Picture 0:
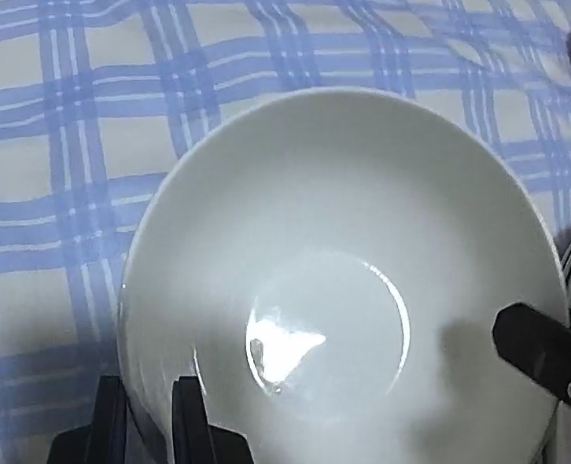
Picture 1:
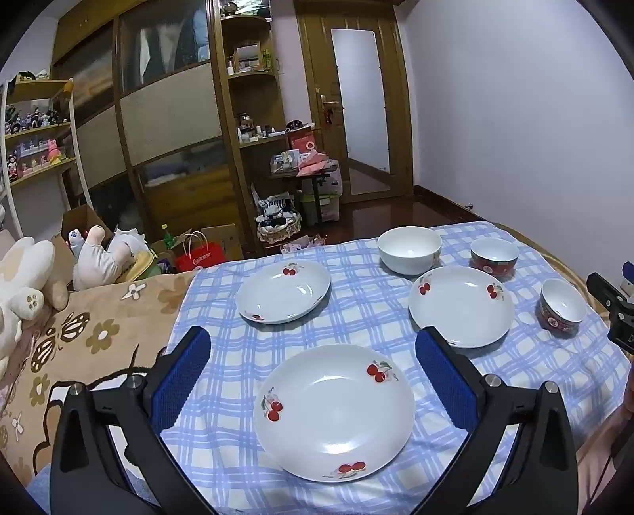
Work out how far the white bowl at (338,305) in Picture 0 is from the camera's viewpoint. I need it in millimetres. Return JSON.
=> {"answer_mm": 177}
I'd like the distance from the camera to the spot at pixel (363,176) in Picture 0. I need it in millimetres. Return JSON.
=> {"answer_mm": 166}
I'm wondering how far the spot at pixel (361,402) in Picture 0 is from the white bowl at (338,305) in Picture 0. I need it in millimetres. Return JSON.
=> {"answer_mm": 37}
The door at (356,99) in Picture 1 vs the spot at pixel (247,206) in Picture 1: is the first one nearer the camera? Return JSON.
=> {"answer": false}
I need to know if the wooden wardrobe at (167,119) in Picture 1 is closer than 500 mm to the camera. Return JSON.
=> {"answer": false}
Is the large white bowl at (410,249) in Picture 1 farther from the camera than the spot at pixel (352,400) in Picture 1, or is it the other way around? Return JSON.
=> {"answer": "large white bowl at (410,249) in Picture 1"}
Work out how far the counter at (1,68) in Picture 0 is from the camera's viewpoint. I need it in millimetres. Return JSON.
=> {"answer_mm": 178}
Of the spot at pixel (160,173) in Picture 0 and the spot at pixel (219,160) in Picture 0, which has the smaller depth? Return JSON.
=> {"answer": "spot at pixel (219,160) in Picture 0"}
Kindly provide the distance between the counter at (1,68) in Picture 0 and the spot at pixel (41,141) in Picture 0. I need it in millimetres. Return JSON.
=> {"answer_mm": 47}
